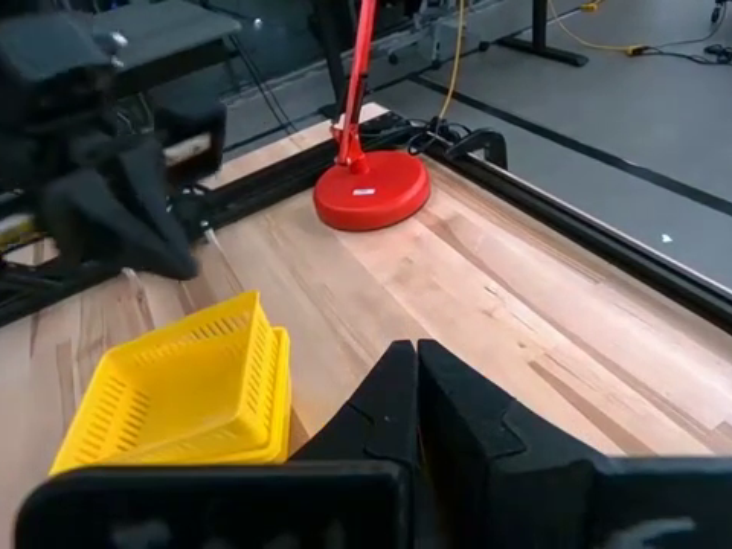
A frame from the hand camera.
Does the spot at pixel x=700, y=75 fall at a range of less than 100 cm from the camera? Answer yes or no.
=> no
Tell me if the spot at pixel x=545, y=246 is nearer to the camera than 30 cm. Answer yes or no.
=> no
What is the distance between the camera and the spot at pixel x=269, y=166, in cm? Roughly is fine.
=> 74 cm
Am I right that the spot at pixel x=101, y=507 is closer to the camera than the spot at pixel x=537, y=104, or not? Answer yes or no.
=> yes
